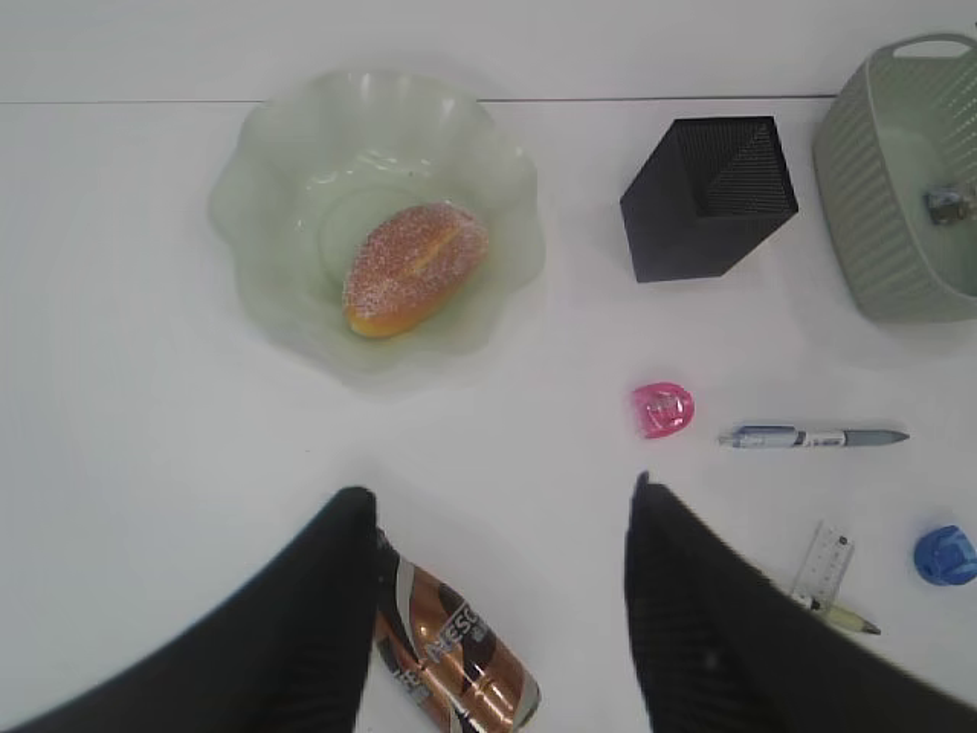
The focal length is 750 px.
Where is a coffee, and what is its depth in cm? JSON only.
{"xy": [455, 657], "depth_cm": 41.4}
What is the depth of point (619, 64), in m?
0.625
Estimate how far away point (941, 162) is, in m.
0.647
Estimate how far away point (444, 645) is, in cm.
41.6
